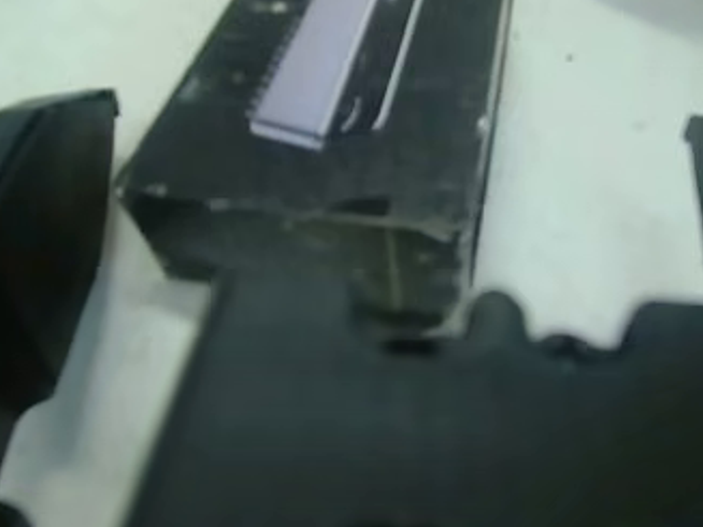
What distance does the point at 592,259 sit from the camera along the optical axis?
16.5cm

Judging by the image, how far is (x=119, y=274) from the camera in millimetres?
126

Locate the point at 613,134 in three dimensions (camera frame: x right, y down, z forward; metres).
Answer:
(0.084, -0.041, 0.192)

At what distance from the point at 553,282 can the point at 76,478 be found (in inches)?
4.20

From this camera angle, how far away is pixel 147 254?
0.129 m

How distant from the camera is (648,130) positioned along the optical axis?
199 millimetres

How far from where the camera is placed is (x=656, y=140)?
7.79 inches

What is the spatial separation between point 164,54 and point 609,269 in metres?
0.125

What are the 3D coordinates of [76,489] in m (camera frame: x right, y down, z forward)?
(-0.041, 0.034, 0.110)

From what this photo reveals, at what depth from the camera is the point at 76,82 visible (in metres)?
0.140

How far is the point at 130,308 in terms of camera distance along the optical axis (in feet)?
0.406

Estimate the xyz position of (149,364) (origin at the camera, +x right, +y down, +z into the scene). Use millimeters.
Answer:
(-35, 17, 121)

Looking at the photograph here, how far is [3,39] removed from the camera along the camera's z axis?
5.48 inches

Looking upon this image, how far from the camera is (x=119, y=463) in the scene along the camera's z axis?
11.4cm
